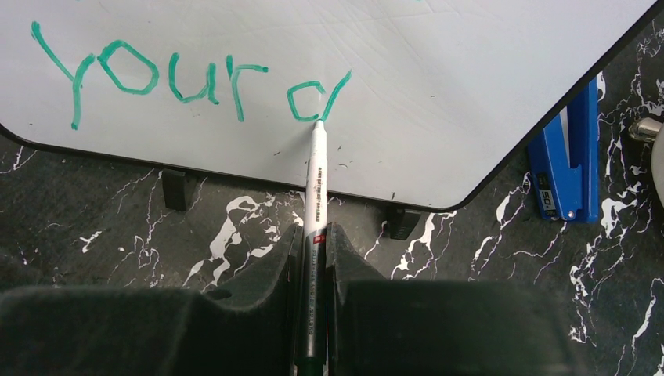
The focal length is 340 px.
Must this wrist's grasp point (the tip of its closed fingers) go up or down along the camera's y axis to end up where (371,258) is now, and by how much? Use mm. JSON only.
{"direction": "down", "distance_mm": 35}

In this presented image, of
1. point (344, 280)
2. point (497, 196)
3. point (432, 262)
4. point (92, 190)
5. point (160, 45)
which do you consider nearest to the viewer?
point (344, 280)

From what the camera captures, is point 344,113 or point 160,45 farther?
point 344,113

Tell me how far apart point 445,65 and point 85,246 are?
0.241 meters

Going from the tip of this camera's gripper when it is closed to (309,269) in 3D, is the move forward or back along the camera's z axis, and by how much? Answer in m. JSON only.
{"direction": "back", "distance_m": 0.023}

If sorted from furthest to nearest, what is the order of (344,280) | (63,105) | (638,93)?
(638,93)
(63,105)
(344,280)

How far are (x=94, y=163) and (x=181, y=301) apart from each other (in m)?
0.237

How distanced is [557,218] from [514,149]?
0.463 ft

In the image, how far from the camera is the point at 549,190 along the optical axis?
0.297 meters

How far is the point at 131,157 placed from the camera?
0.205m

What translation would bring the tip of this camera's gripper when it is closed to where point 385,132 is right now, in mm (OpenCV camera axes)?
(39, -52, 48)

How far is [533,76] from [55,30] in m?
0.223

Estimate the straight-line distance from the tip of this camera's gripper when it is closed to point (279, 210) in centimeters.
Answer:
10.7

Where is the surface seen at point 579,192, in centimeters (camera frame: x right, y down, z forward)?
(21.7, 0.1, 29.5)

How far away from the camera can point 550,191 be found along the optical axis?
0.969 ft

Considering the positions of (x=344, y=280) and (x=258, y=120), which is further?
(x=258, y=120)

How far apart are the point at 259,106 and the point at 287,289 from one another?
11.6 cm

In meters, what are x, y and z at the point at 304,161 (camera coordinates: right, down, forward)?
(-0.018, -0.019, 0.214)

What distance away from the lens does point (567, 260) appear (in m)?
0.317

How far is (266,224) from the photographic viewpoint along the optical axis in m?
0.248

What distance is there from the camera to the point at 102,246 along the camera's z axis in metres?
0.219

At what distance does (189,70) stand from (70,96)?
66 millimetres

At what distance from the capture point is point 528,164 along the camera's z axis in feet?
1.037

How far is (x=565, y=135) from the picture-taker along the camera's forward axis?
0.989 ft

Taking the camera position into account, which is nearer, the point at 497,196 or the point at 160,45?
the point at 160,45

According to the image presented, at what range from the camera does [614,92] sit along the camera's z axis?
35.5 centimetres

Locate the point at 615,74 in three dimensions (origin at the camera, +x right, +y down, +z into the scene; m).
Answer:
(0.302, -0.125, 0.358)
